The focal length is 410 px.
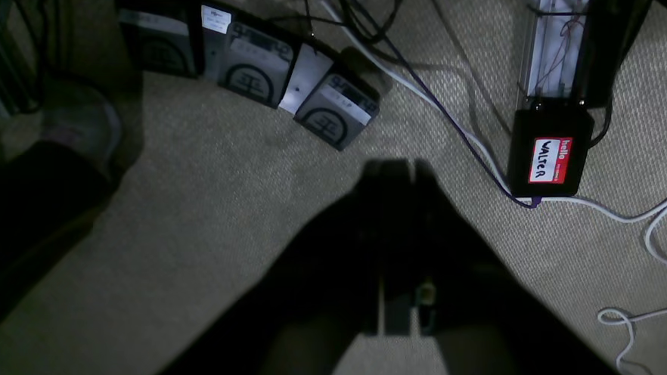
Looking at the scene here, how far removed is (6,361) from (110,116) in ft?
3.277

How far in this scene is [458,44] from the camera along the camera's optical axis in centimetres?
56.6

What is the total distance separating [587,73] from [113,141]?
729 mm

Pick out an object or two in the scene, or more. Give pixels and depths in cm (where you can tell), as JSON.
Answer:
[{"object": "white cable", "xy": [649, 235]}, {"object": "black box", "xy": [550, 151], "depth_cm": 53.8}]

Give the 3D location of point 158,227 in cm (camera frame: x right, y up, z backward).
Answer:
(-34.0, -7.9, -86.7)

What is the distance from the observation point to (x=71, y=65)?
0.690 metres

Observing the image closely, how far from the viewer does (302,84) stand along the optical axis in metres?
0.605

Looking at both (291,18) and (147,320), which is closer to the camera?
(291,18)

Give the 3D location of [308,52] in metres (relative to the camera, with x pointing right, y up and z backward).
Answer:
(-0.033, 0.190, -0.590)

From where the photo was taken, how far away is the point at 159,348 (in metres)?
1.122

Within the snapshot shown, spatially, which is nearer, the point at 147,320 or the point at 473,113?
the point at 473,113

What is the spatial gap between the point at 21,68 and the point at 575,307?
1079 mm

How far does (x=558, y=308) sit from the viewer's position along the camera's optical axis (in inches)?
33.18

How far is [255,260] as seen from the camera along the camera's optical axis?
87.4cm

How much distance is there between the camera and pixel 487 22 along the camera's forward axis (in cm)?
54.3

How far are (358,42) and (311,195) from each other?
11.23 inches

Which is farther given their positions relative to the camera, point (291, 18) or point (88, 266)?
point (88, 266)

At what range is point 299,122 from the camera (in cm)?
63.7
